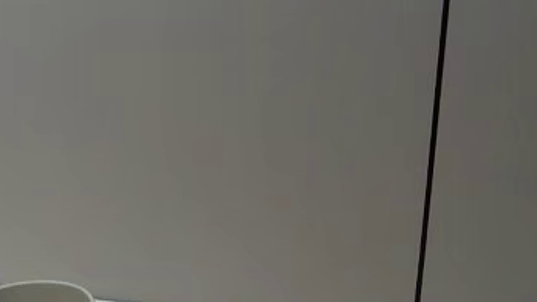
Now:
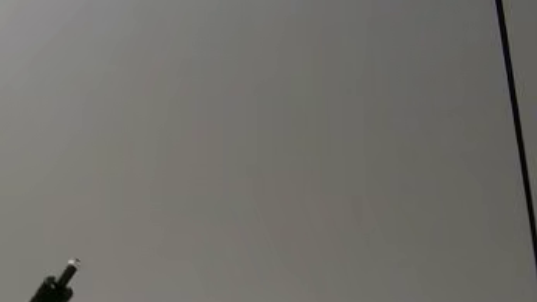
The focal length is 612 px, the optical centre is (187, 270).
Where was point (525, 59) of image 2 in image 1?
[465, 6]
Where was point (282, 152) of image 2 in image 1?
[198, 53]
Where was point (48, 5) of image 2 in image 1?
out of view
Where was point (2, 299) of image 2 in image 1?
out of view
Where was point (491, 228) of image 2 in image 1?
[391, 175]
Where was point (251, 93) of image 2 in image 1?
out of view
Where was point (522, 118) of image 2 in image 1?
[447, 68]
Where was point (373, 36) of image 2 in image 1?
out of view
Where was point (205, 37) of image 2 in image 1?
out of view
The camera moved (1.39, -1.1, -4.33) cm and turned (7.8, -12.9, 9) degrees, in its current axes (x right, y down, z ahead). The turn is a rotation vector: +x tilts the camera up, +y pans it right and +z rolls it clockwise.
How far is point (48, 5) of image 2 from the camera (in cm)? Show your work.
Same point in image 1: out of view, so can't triangulate
Depth ≈ 59.9 cm
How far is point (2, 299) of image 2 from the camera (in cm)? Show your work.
Same point in image 1: out of view, so can't triangulate
Depth ≈ 79.6 cm
